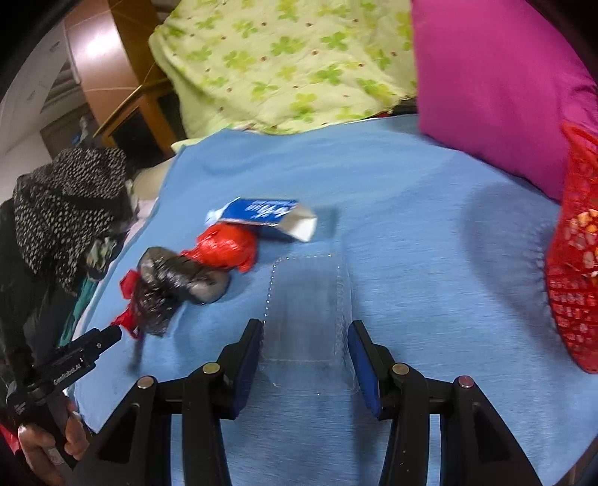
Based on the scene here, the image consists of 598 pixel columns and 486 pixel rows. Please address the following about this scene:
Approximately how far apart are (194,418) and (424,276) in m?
0.187

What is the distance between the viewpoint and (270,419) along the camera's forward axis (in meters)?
0.136

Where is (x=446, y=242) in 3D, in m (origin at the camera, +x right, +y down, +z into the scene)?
(0.140, -0.021, 0.191)

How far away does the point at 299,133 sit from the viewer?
589 millimetres

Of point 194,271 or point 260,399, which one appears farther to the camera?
point 194,271

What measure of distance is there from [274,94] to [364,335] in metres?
0.838

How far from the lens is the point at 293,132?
62.8 cm

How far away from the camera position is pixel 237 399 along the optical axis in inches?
2.74

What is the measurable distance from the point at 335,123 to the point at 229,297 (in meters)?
0.637

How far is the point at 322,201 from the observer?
0.937 feet

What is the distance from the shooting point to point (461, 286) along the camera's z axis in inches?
6.20

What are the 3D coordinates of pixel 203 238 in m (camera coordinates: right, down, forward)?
(-0.106, -0.027, 0.231)

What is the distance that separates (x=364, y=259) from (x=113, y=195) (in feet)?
2.634

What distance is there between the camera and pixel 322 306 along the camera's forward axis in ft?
0.424

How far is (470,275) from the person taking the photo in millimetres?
161

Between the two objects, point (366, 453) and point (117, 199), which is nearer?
point (366, 453)

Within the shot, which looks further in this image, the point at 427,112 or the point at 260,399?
the point at 427,112

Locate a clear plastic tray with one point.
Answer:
[307,318]
